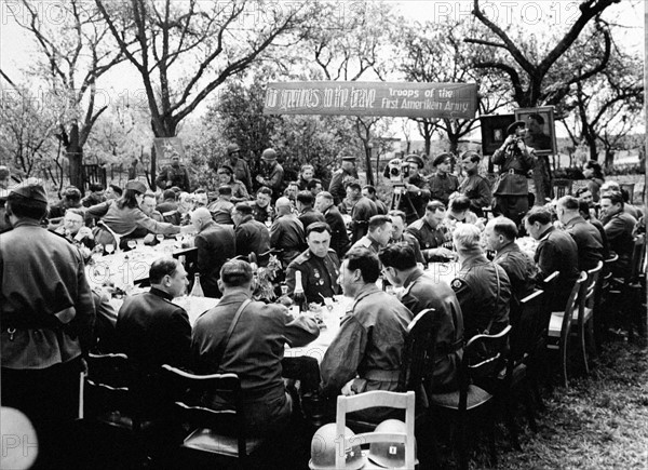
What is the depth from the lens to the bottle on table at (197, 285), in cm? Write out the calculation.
Opposite edges: (197, 272), (197, 297)
True size across the line of sight ≈ 21.0 cm
Size in pixels = 297 - 272 = 25 px
Focal length ≈ 600 px
Distance = focal length * true size / size in pixels = 600 * 21.0 / 25 = 504.0 cm
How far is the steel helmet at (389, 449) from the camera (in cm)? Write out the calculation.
Opposite edges: (388, 419), (388, 468)
True size across the line of sight ≈ 25.9 cm
Size in pixels = 468 - 419 = 49 px
Distance = focal length * true size / size in pixels = 600 * 25.9 / 49 = 317.1 cm
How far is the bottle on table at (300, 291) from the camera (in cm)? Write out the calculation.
Opposite edges: (295, 271), (302, 312)
True size across the line of sight ≈ 33.2 cm
Size in pixels = sqrt((302 - 295)^2 + (312 - 271)^2) = 42 px
Distance = focal length * true size / size in pixels = 600 * 33.2 / 42 = 474.3 cm
